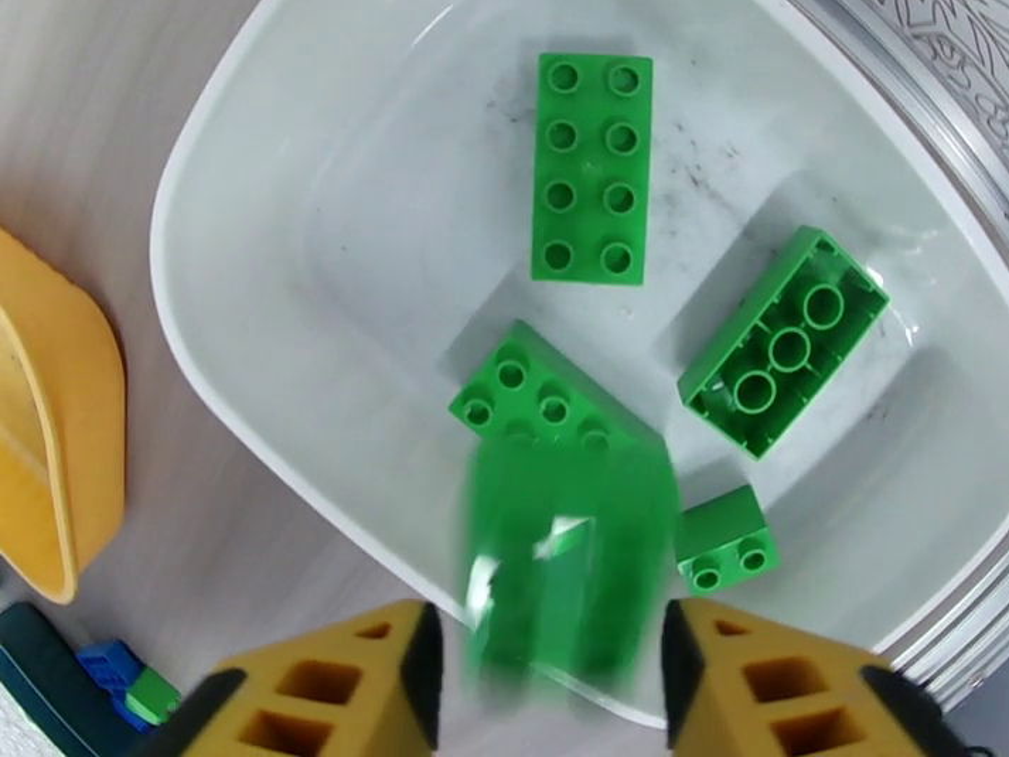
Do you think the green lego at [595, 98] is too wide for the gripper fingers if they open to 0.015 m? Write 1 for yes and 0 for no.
1
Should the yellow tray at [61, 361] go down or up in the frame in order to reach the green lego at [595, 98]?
Up.
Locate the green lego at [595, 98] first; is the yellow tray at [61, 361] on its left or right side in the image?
Left.
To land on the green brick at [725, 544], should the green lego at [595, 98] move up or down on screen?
Down.
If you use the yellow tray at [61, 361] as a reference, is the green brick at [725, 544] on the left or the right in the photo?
Right.
